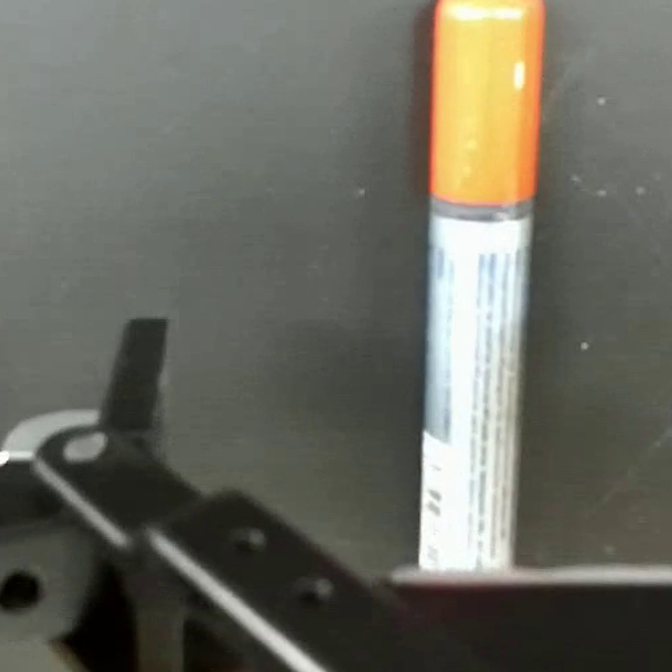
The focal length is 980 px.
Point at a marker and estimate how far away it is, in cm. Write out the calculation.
Position in the image: (477, 298)
Endpoints: (428, 275), (528, 278)
Size in the image = sqrt((528 - 428)^2 + (278 - 275)^2) = 100 px
Physical size: about 1.8 cm
Depth = focal length * physical size / size in the image = 980 * 1.8 / 100 = 17.6 cm
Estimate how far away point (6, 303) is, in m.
0.196
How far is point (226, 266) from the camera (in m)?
0.192
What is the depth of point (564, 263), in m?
0.189
